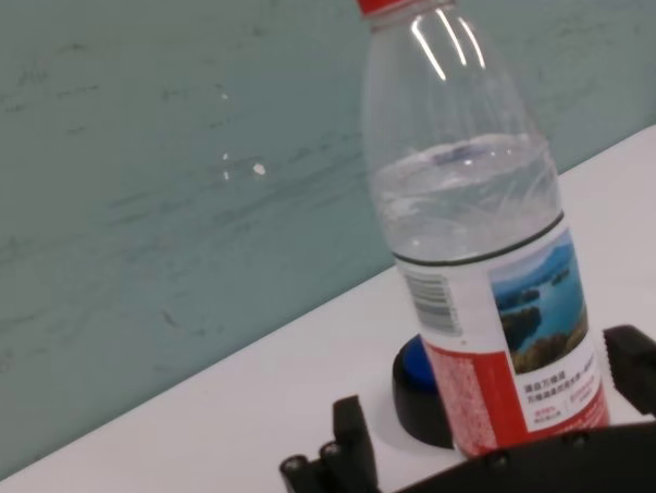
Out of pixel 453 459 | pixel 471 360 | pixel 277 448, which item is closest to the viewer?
pixel 471 360

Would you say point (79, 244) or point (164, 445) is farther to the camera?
point (79, 244)

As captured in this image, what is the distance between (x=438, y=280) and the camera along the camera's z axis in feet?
0.729

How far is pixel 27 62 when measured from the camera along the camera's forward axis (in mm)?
410

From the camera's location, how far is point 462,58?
0.687 ft

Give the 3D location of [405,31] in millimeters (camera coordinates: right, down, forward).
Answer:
(25, -68, 210)

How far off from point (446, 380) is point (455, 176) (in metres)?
0.082

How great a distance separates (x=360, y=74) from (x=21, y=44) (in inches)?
9.55

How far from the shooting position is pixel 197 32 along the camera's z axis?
0.457 m

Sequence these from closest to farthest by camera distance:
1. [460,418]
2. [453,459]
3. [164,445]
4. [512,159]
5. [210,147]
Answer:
1. [512,159]
2. [460,418]
3. [453,459]
4. [164,445]
5. [210,147]

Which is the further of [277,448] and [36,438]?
[36,438]

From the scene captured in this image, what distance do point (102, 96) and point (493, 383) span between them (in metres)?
0.324

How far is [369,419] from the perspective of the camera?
1.212 feet

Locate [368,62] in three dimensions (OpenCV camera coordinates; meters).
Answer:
(0.014, -0.063, 0.225)

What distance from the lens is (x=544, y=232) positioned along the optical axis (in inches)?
8.48

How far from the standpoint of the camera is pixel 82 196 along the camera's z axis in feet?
1.436

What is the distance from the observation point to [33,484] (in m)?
0.417

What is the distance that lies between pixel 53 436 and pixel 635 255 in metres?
0.418

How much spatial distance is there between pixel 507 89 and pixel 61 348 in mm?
353

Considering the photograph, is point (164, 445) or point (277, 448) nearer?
point (277, 448)

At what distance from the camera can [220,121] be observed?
0.475m

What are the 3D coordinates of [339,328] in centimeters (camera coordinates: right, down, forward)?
(0.9, 6.1, 48.7)

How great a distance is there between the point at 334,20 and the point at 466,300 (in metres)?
0.345
